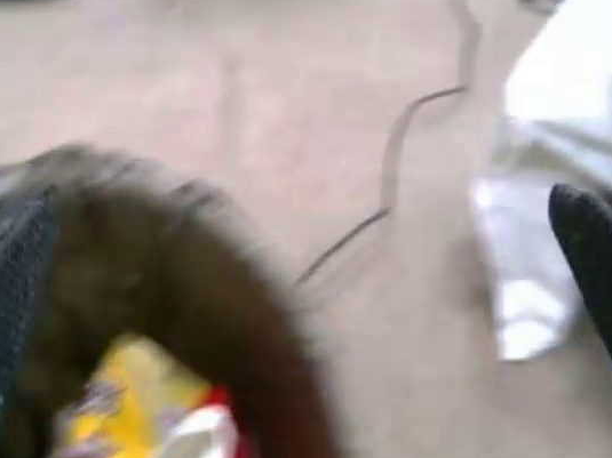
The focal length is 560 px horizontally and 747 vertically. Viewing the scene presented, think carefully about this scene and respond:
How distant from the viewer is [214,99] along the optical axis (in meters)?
1.312

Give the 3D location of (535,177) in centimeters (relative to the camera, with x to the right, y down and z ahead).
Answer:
(32.6, -5.6, 82.1)

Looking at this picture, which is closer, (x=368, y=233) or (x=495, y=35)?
(x=368, y=233)

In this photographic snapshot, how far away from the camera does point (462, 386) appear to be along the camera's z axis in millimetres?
829

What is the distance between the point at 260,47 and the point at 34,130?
0.621 metres

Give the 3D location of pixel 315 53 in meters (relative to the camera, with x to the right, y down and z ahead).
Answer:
(0.024, -0.361, 1.516)

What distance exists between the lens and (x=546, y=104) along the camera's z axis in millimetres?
729

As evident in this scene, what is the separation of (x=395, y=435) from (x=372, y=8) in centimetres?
122.6

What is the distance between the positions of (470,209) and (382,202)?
16.8 centimetres

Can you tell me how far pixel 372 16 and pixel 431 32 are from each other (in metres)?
0.183

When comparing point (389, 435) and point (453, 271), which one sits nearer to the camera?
point (389, 435)

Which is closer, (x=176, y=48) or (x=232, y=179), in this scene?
(x=232, y=179)

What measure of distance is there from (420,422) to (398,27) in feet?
3.566

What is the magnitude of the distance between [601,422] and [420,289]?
11.26 inches

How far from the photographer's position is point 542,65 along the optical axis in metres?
0.729

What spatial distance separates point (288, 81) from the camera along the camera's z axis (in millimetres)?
1397

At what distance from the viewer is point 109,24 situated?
155.5 centimetres

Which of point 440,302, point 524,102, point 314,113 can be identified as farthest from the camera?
point 314,113

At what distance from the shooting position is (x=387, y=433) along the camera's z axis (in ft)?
2.514

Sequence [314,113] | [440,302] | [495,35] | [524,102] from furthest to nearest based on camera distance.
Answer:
[495,35] > [314,113] > [440,302] > [524,102]

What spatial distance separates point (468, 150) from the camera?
1.241 m

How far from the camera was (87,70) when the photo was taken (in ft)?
4.472

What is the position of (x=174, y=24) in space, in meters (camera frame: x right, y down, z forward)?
(-0.384, -0.449, 1.583)
